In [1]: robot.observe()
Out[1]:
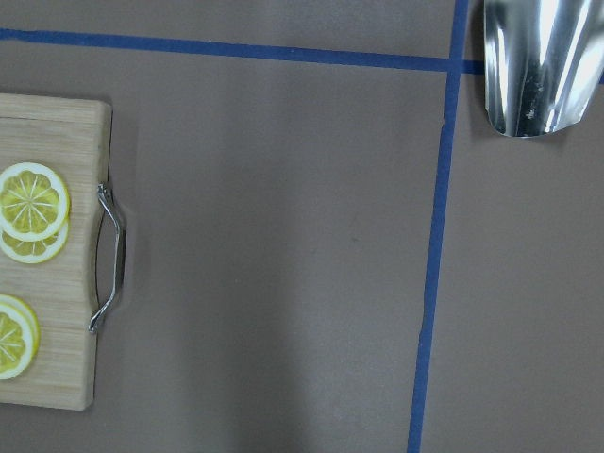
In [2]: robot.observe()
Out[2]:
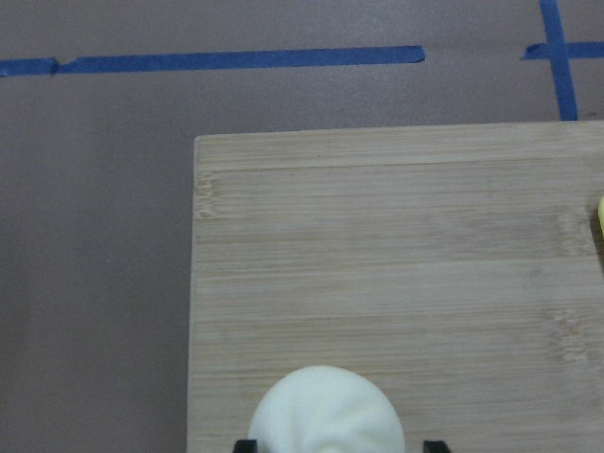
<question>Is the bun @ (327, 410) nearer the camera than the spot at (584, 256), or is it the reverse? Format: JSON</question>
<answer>{"estimate": "bun @ (327, 410)"}</answer>
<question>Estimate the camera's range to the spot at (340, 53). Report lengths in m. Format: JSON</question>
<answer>{"estimate_m": 0.231}</answer>
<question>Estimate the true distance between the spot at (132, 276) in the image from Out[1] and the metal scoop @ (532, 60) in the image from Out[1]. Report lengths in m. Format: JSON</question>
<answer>{"estimate_m": 0.334}</answer>
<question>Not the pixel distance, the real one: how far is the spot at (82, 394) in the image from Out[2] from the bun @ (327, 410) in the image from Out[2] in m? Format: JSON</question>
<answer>{"estimate_m": 0.114}</answer>
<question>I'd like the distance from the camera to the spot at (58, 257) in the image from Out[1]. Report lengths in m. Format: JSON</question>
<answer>{"estimate_m": 0.325}</answer>
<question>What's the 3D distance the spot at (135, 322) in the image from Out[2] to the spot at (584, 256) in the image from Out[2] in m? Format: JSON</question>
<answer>{"estimate_m": 0.201}</answer>
